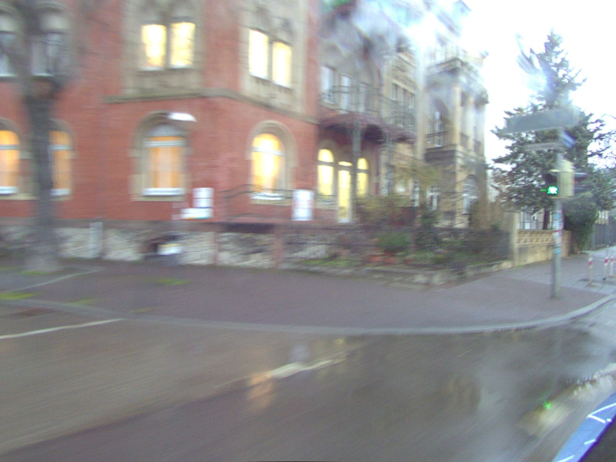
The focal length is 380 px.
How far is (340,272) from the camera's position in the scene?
10.4 metres

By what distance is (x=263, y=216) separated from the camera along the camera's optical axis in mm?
12954

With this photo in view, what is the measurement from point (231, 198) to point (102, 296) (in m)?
5.48

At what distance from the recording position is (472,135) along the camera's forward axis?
2703cm

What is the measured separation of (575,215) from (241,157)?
71.3 ft

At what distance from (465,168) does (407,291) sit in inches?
573

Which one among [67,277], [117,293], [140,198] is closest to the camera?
[117,293]

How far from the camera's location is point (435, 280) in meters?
9.53

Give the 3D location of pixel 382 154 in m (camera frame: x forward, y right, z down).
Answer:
(18.42, 3.53, -3.53)

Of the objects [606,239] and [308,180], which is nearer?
[308,180]

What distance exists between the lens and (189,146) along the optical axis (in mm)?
11829

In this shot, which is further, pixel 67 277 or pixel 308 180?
pixel 308 180

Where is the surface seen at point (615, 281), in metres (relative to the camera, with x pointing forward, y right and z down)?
(11.51, 8.96, 1.40)

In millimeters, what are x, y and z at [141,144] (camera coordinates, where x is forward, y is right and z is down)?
(12356, -5501, -2735)

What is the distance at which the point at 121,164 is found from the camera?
40.7ft

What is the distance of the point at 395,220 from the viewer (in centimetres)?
1558

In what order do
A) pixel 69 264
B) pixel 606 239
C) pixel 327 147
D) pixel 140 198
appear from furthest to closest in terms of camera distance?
pixel 606 239 > pixel 327 147 > pixel 140 198 > pixel 69 264

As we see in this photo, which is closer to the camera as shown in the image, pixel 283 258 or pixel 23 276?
pixel 23 276

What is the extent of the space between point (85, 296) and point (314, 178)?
31.3 ft

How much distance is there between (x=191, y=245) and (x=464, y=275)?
808 cm

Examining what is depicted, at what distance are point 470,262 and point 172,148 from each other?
10.1 meters

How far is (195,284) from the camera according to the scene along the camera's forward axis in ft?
27.8

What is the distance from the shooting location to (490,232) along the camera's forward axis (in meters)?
13.3
